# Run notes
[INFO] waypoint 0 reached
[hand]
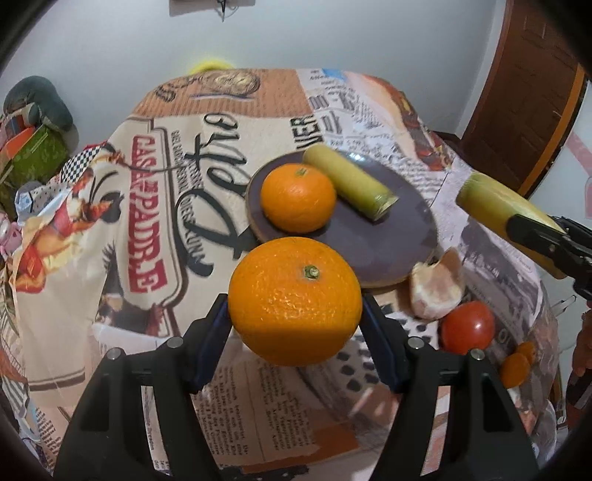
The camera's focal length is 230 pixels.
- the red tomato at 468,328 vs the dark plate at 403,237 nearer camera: red tomato
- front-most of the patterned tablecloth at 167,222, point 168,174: patterned tablecloth at 167,222
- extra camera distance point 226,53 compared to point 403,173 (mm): 536
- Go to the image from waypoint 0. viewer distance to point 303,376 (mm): 132
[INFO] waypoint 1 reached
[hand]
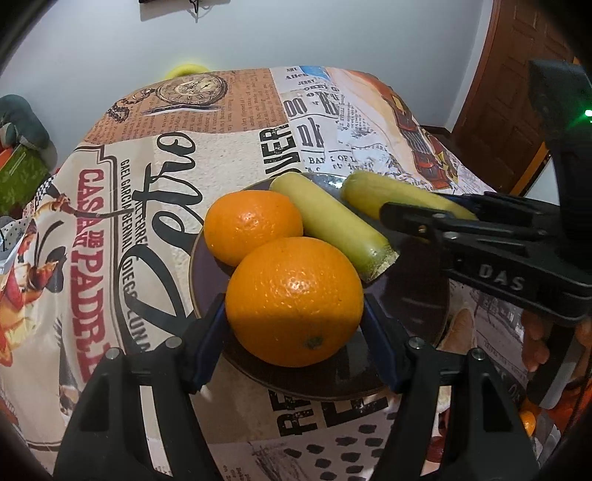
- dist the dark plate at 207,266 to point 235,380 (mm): 76
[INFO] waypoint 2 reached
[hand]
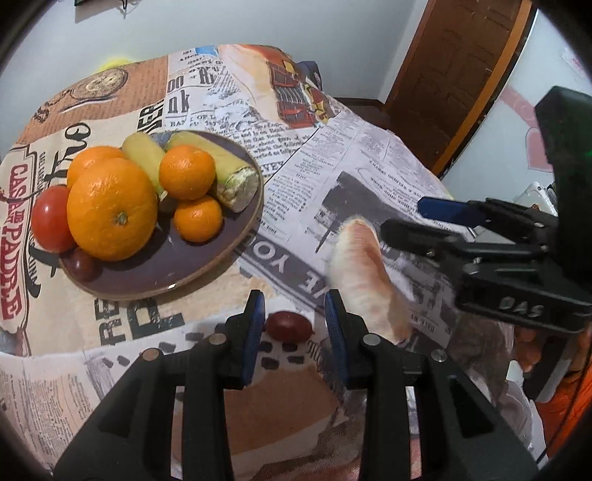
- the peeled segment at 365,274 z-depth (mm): 142
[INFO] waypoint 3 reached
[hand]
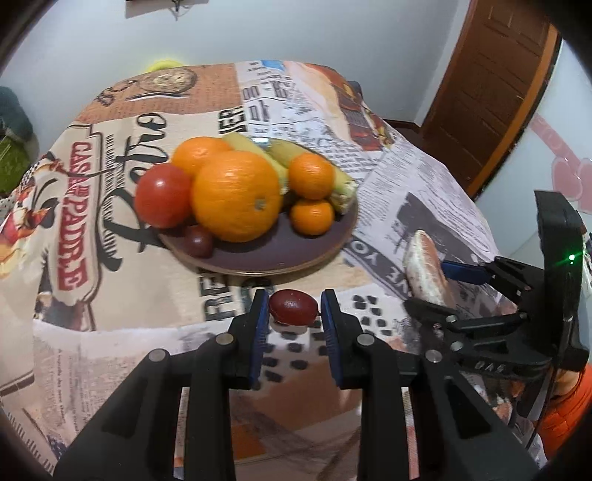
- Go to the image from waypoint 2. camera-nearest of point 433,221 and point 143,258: point 143,258
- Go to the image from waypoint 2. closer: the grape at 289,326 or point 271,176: grape at 289,326
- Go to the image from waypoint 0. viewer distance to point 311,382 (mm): 130
